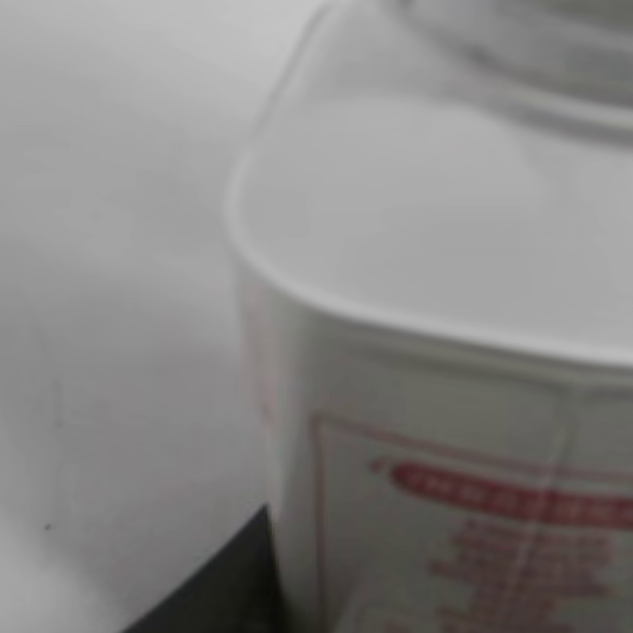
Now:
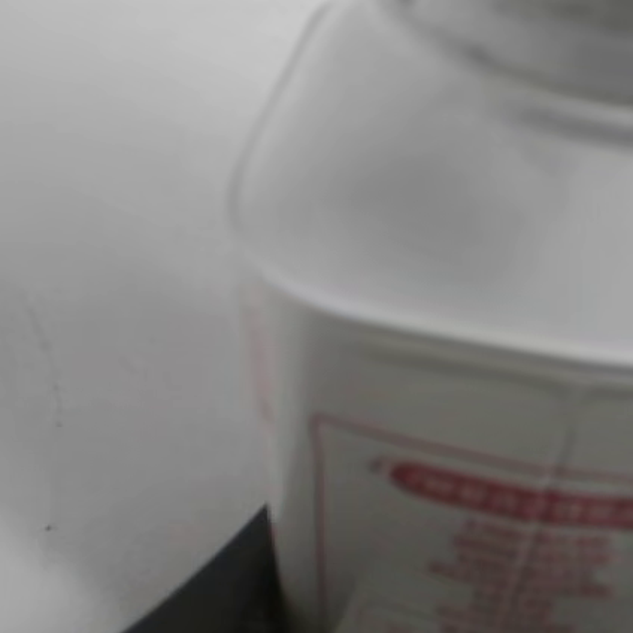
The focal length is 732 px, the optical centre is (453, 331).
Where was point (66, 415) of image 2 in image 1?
[65, 417]
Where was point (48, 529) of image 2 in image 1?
[47, 529]
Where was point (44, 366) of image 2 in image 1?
[43, 368]
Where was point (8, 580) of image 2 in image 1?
[6, 579]
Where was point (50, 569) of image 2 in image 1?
[48, 569]
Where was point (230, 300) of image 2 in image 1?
[229, 303]
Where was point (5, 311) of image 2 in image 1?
[5, 313]
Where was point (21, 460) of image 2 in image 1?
[20, 461]
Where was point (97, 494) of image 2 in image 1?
[96, 495]
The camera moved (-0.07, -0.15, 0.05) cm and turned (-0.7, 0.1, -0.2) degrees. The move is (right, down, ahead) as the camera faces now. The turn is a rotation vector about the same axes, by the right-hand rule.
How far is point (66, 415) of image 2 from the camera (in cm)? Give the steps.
Same point in image 1: (65, 417)
Lens distortion: small
With the camera's turn undone = (65, 417) rotated by (0.7, -0.1, 0.2) degrees = (64, 407)
Parallax in y = 407 - 415 = -8 px, too small to triangulate
Depth by eye ≈ 13.6 cm
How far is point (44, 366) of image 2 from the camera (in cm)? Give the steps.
Same point in image 1: (43, 368)
Lens distortion: small
With the camera's turn undone = (43, 368) rotated by (0.7, -0.1, 0.2) degrees = (41, 358)
Parallax in y = 358 - 366 = -8 px, too small to triangulate
Depth by eye ≈ 14.3 cm
